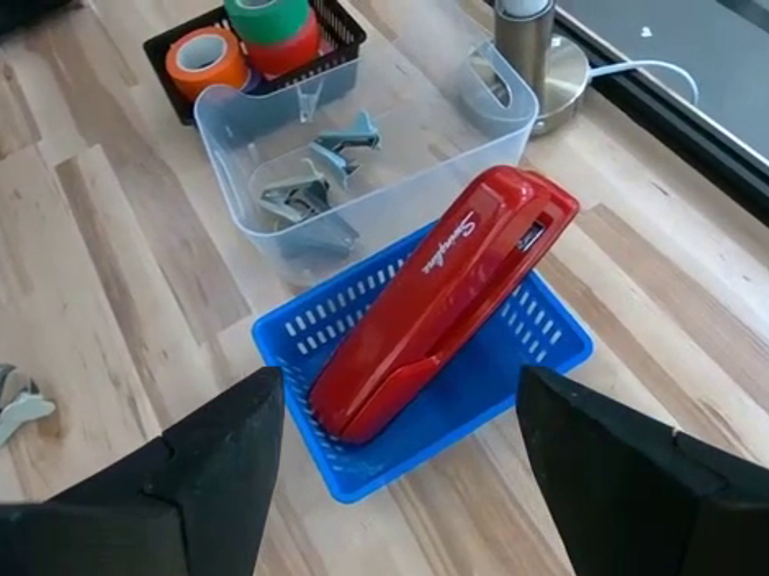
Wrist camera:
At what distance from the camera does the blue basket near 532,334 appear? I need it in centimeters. 31 cm
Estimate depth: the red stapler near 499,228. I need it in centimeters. 23 cm
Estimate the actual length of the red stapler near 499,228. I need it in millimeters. 167 mm
